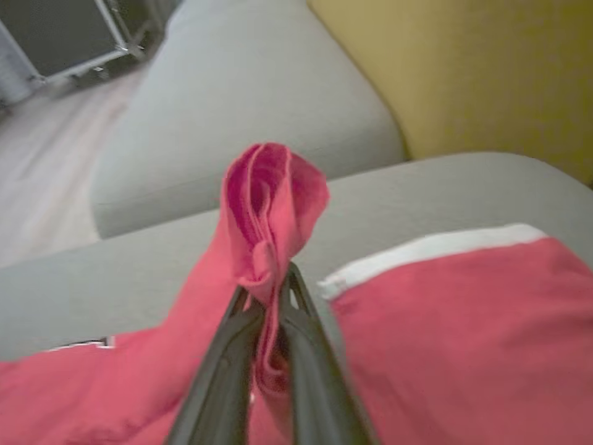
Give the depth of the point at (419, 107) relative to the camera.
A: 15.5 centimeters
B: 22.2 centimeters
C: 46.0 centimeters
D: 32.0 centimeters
C
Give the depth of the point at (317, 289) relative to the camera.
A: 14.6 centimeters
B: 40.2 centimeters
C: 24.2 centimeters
C
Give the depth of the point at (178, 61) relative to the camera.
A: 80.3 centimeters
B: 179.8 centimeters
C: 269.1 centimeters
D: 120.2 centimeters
A
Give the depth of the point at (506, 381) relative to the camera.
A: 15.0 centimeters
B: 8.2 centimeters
A
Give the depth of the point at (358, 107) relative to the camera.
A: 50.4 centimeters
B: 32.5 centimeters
A
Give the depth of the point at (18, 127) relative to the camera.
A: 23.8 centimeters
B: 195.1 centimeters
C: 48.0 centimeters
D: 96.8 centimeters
B
